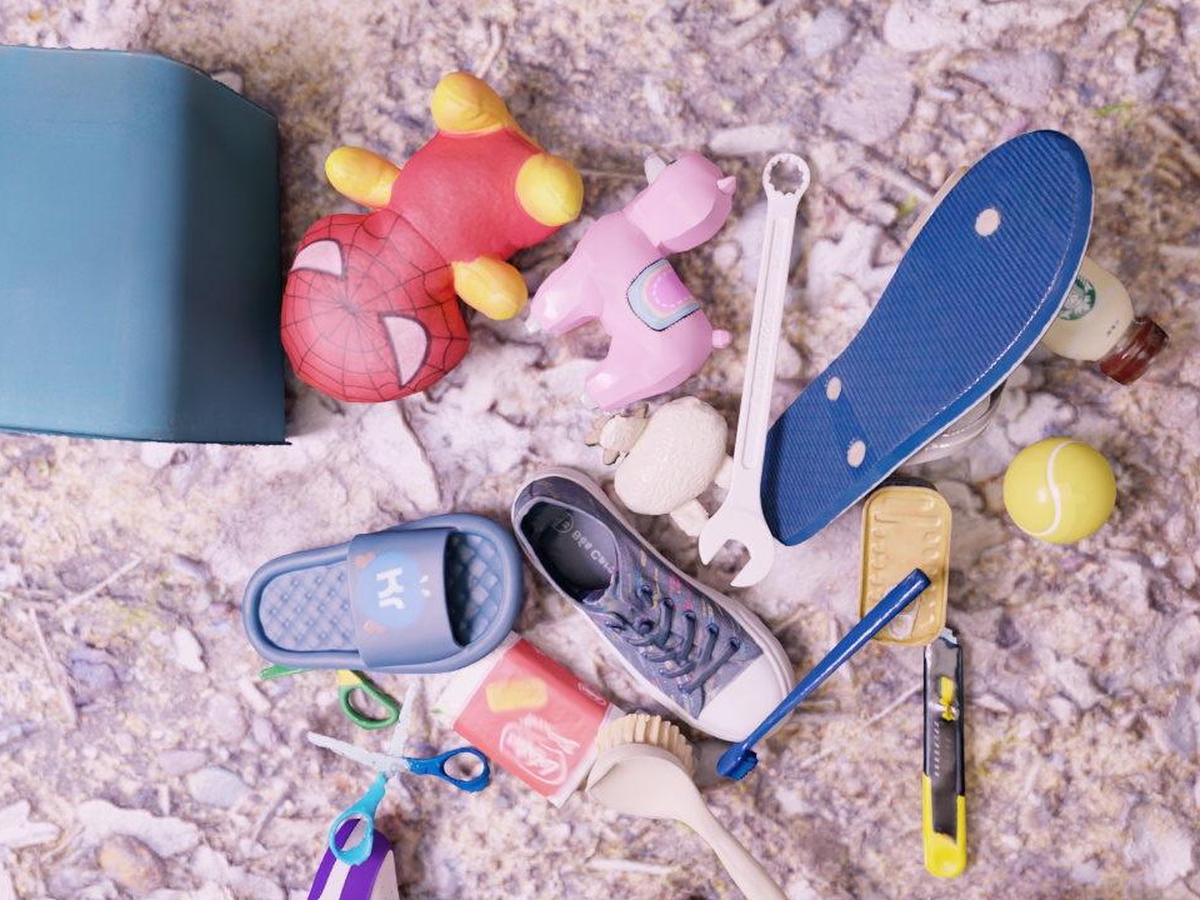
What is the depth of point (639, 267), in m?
0.686
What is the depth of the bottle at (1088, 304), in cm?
69.2
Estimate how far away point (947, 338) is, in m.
0.632
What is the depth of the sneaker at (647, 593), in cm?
73.9
